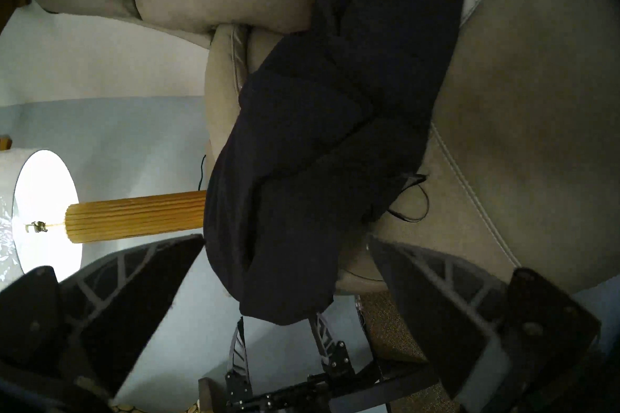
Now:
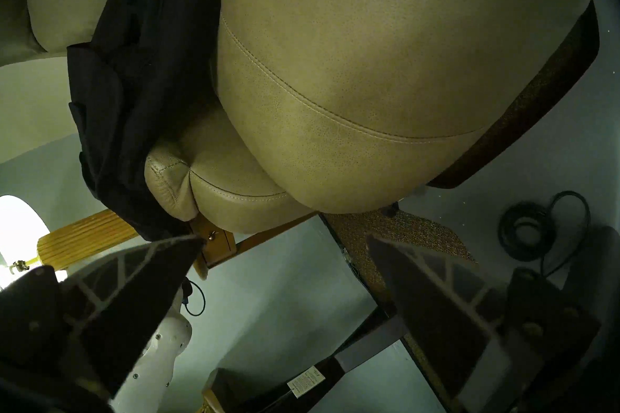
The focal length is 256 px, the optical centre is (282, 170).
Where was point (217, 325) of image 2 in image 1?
[216, 335]
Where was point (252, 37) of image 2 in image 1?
[475, 164]
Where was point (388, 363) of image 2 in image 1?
out of view
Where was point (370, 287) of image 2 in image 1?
[371, 340]
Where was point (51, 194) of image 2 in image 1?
[86, 150]
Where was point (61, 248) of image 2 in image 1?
[92, 224]
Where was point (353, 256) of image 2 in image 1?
[364, 305]
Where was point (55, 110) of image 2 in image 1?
[116, 69]
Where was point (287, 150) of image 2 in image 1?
hidden
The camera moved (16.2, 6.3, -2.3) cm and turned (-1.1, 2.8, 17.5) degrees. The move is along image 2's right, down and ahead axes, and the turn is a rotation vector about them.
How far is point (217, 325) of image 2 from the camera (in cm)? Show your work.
In image 1: (216, 335)
Lens distortion: too large to triangulate
Estimated depth ~ 98.1 cm
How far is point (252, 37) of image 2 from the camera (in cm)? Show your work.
In image 1: (475, 164)
Lens distortion: too large to triangulate
Estimated depth ~ 21.7 cm
